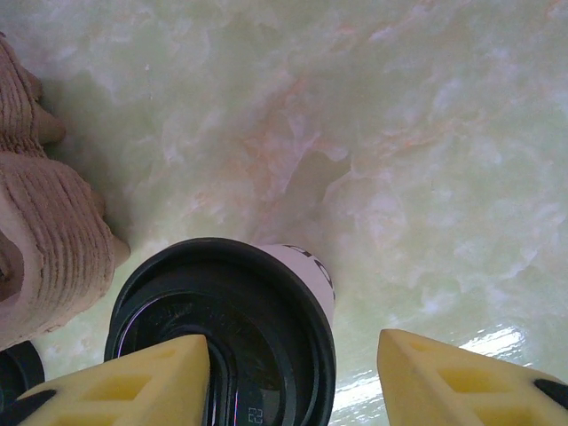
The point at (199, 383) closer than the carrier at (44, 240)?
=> yes
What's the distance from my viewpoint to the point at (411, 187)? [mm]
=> Its depth is about 210 millimetres.
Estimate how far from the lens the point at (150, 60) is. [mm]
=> Looks like 252 millimetres.
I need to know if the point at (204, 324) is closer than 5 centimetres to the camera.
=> no
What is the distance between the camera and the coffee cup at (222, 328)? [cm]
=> I'd say 10.7 centimetres.
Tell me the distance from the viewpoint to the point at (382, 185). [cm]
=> Somewhere near 21.4 centimetres.
